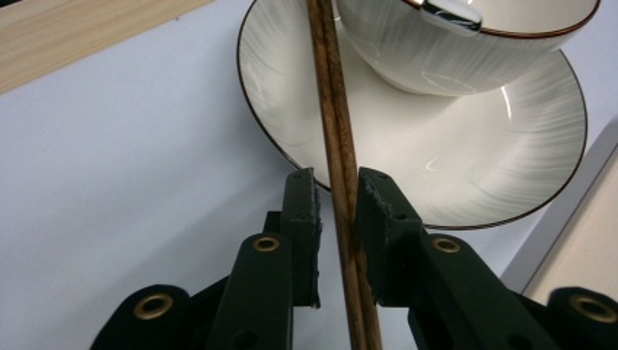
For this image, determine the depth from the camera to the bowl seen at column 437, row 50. about 12.3 cm
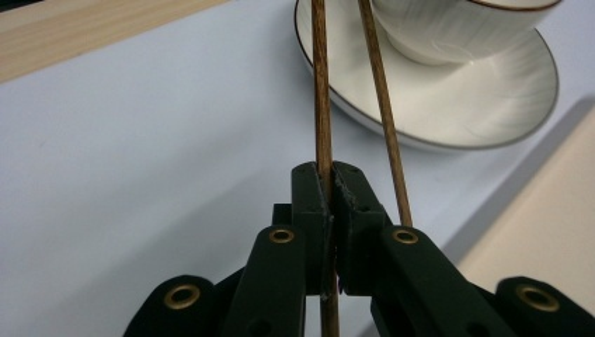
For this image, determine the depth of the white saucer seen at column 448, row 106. about 21.2 cm
